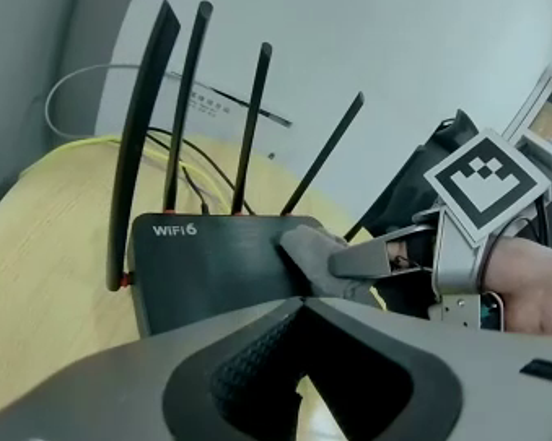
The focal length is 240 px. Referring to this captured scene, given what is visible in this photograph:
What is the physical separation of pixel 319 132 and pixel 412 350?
1.959 ft

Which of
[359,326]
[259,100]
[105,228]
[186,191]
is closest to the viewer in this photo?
[359,326]

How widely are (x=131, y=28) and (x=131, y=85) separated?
10.8cm

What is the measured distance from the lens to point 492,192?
0.122 m

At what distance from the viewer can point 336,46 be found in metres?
0.436

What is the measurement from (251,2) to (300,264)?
0.452 meters

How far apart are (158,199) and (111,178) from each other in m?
0.065

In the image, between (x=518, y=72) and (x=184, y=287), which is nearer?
(x=184, y=287)

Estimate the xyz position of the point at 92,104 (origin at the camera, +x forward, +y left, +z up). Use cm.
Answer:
(40.5, 37.8, 21.3)

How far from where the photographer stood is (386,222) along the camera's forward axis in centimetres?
100.1

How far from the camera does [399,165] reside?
0.787m

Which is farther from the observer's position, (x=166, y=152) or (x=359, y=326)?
(x=166, y=152)

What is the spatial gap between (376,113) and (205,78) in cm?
45.6

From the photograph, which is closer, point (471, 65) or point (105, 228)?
point (105, 228)

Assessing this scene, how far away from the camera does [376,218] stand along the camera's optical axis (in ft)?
3.220

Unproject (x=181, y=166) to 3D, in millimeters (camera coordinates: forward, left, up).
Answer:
(351, 141, 76)

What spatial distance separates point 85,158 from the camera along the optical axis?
10.76 inches

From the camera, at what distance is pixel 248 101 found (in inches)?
19.06

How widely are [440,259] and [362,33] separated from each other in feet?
1.737

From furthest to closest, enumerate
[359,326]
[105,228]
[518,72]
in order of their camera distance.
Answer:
[518,72]
[105,228]
[359,326]

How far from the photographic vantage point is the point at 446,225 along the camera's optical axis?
5.64 inches

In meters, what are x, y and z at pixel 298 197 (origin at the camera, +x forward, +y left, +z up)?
(0.340, -0.031, 0.031)

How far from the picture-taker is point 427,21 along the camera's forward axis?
420mm
